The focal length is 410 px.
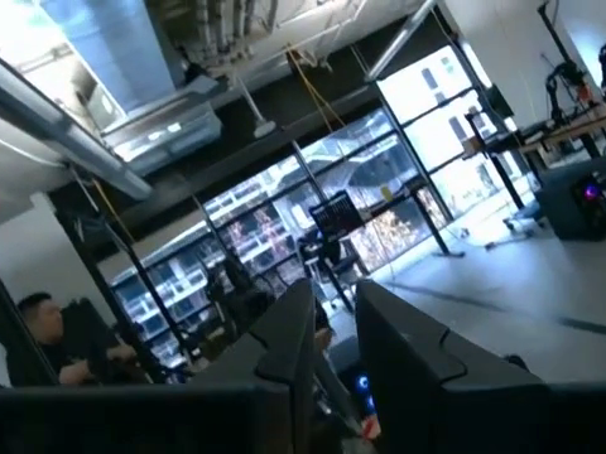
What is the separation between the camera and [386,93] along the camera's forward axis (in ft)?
17.44

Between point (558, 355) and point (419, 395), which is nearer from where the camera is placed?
point (419, 395)

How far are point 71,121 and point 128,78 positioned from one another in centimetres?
59.0

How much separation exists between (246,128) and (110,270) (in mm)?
2407

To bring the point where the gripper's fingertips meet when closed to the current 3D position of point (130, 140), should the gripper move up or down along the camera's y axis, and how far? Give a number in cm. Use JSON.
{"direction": "up", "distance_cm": 86.1}

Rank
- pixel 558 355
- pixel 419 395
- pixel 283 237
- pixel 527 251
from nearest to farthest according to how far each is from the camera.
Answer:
pixel 419 395 < pixel 558 355 < pixel 527 251 < pixel 283 237

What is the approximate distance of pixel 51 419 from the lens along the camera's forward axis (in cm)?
3.5

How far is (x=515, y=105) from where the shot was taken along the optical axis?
14.115 ft

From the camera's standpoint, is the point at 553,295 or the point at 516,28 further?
the point at 516,28

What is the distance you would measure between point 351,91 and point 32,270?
14.075 ft

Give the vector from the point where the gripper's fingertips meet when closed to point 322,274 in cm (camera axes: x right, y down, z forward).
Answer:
(23.2, 56.7, 502.3)

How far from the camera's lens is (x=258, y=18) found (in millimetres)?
3871

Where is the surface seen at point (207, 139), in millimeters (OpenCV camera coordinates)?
(-1206, -1112, 5231)

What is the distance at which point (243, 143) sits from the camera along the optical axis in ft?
17.34

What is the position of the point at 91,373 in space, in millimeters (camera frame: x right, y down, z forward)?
(-1017, 707, 1977)

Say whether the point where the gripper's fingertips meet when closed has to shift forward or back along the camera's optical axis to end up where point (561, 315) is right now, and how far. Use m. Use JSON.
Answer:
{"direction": "forward", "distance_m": 2.560}

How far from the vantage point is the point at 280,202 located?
17.104 feet

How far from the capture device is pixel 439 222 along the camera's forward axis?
17.147ft

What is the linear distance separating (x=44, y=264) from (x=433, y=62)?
17.154ft

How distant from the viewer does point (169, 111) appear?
4.01 m

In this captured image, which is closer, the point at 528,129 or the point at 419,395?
the point at 419,395

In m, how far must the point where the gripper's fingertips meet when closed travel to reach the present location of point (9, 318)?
0.85

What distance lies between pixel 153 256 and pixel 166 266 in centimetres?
21.4

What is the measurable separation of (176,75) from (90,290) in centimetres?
259.1

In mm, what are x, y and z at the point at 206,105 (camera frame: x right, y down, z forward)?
(-1006, -1271, 4301)

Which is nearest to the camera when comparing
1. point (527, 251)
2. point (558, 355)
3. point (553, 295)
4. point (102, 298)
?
point (558, 355)

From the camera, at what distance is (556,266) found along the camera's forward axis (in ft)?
10.97
